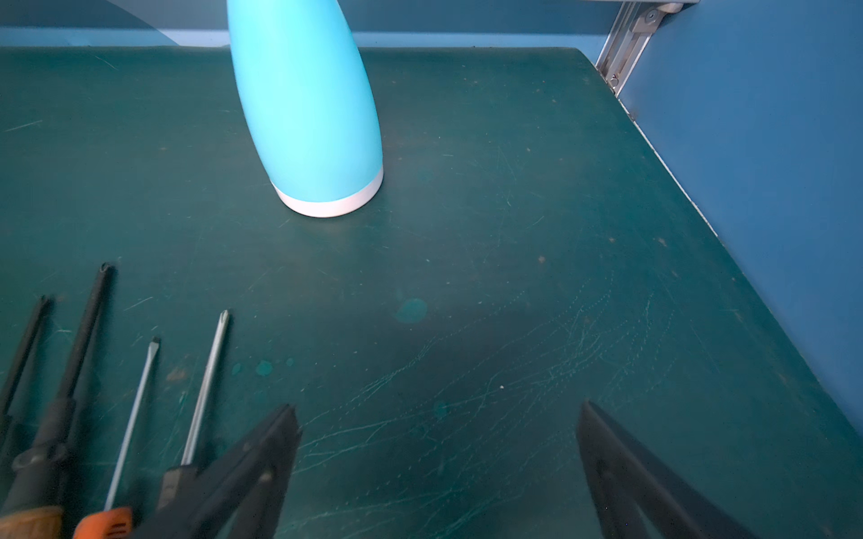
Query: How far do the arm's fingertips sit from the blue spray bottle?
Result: 16.4 cm
